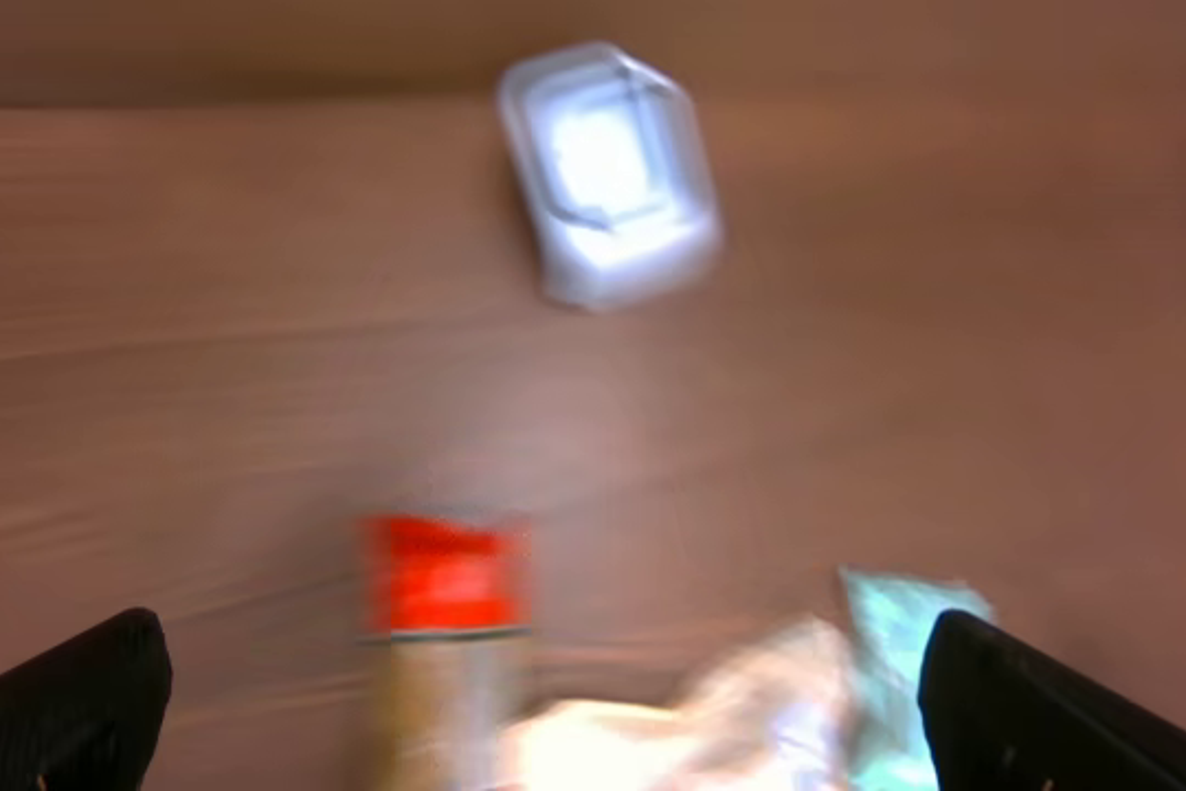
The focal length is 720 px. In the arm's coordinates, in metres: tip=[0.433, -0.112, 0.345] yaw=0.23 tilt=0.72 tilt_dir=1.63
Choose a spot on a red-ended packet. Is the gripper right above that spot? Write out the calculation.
Red-ended packet: pixel (446, 574)
Where the gripper would land: (450, 598)
Error right in the picture: about -0.002 m
Error up in the picture: about 0.013 m
Picture right, in the arm's axes = (cos(yaw), sin(yaw)) = (cos(0.23), sin(0.23)) = (0.974, 0.228)
Picture up, in the arm's axes = (-sin(yaw), cos(yaw)) = (-0.228, 0.974)
Move = error right * picture right + error up * picture up = -0.002 * (0.974, 0.228) + 0.013 * (-0.228, 0.974) = (-0.005, 0.012) m
Goal = tip + move = (0.433, -0.112) + (-0.005, 0.012) = (0.428, -0.100) m
Length of the move = sqrt((-0.005)^2 + 0.012^2) = 0.013 m
Lined up (within 0.02 m)? 0.013 < 0.02, so yes
